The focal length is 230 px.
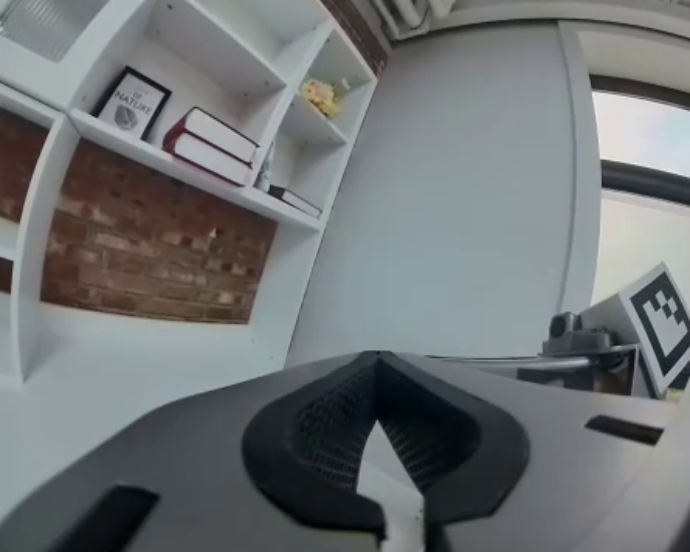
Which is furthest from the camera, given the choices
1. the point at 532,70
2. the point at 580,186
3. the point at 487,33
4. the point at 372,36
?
the point at 372,36

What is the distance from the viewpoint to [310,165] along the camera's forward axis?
0.822 meters

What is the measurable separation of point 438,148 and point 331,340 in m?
1.015

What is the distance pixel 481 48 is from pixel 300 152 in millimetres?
1185

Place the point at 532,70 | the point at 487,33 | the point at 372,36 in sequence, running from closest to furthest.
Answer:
the point at 532,70, the point at 487,33, the point at 372,36

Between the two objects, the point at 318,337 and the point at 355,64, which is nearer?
the point at 355,64

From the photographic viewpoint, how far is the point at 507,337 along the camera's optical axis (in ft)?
2.249

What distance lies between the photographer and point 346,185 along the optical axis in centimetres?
117.3

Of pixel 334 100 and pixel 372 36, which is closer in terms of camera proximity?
pixel 334 100

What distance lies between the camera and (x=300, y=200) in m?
0.665

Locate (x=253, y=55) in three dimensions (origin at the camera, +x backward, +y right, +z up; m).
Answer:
(-0.404, -0.243, 0.516)

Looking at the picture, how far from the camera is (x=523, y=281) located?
67.0 cm

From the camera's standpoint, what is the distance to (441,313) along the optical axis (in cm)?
82.9

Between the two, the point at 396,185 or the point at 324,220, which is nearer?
the point at 324,220

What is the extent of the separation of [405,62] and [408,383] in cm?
171.6

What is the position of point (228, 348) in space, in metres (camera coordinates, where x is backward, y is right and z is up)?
(-0.844, -0.430, -0.274)

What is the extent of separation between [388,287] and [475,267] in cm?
35.6

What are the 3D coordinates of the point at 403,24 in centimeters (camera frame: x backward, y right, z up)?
(-84.9, 29.6, 143.3)

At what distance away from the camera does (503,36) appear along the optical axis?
70.6 cm

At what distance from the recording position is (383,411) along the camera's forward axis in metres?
0.106

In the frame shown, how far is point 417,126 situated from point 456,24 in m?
0.830

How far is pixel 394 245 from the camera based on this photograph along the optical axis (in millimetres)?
970

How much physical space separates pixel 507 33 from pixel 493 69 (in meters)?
0.360
